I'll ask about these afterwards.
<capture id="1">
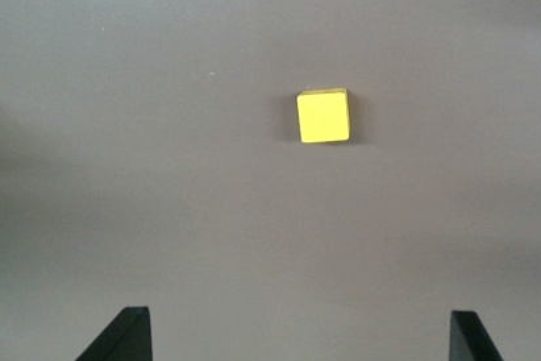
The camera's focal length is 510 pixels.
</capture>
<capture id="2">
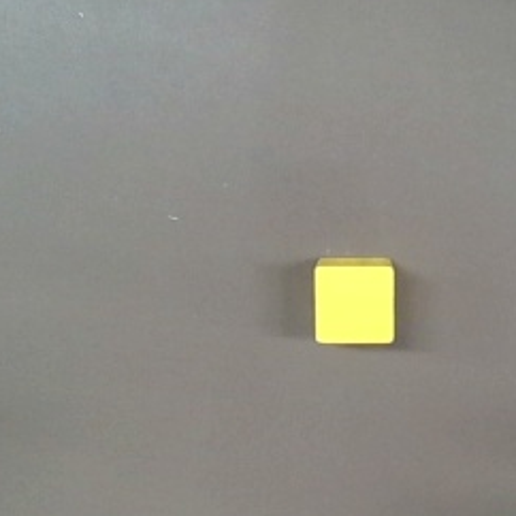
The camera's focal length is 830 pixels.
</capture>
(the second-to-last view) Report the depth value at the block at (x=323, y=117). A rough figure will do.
53 cm.

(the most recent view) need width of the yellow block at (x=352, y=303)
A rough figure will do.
5 cm.

